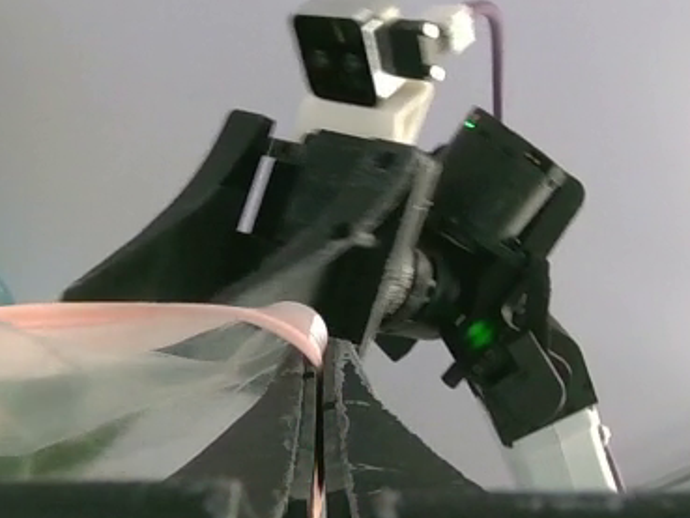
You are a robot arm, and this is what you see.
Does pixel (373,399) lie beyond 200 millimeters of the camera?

no

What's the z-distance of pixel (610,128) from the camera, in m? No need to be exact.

roughly 0.73 meters

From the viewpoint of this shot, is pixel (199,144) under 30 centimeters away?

no

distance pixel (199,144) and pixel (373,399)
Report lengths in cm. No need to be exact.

roughly 59 centimeters

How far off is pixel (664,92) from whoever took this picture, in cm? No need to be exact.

roughly 73 centimeters

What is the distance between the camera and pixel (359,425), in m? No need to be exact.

roughly 0.10 meters

